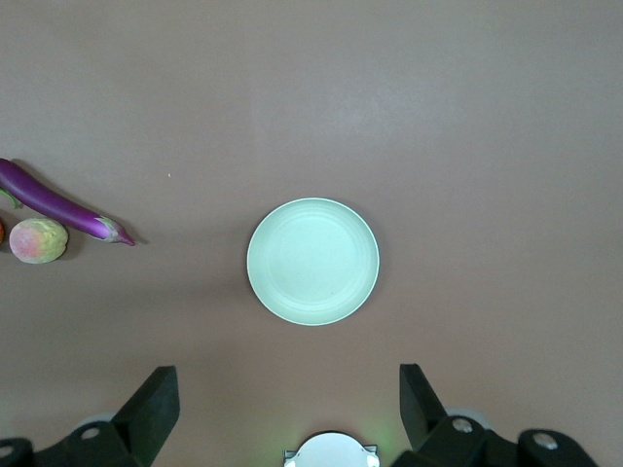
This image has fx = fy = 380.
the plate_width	22.3 centimetres
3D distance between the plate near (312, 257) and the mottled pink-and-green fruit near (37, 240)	43.8 centimetres
